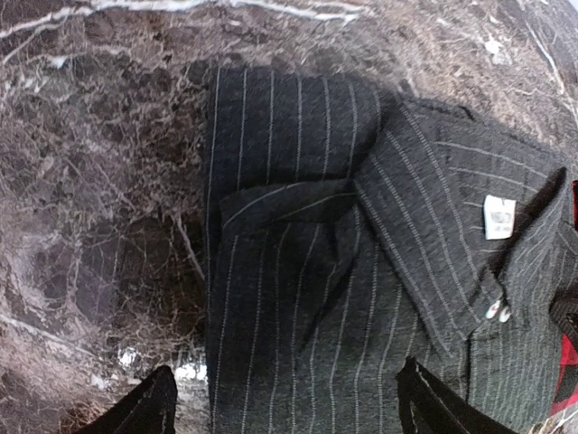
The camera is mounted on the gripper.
[request] Along the viewing direction, how far away is point <413, 402>?
[reply] 3.1 in.
[request] How much distance separates the camera from point <391, 59>?
[reply] 6.1 in.
[request] Does point <507, 55> appear deeper in the image than point <433, 259>? Answer yes or no.
[reply] Yes.
[request] is point <60, 278> closer than 2.4 in to the camera
Answer yes or no.
[reply] No.
[request] Compute the depth of point <200, 268> in camera coordinates.
[reply] 5.2 in.
